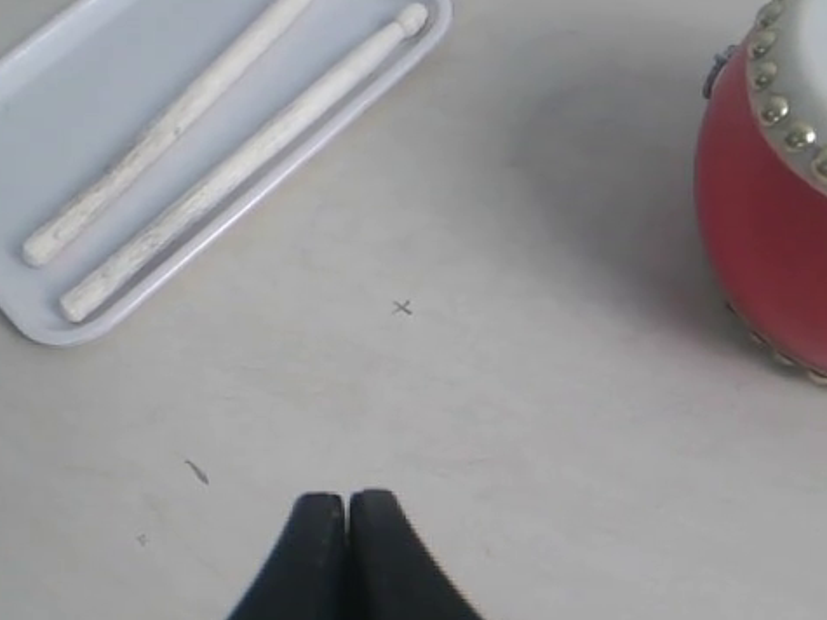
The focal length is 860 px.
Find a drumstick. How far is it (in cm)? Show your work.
Position in the image: (361, 63)
Endpoints: (66, 314), (425, 8)
Apparent size = √((425 − 66)² + (314 − 8)²) = 472 px
Real size ≈ 22.8 cm
Distance from the camera = focal length × real size / apparent size = 860 × 22.8 / 472 = 41.5 cm
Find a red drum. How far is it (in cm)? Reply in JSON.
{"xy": [794, 159], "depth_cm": 23.8}
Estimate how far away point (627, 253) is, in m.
0.34
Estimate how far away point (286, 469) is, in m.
0.33
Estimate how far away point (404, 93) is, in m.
0.41
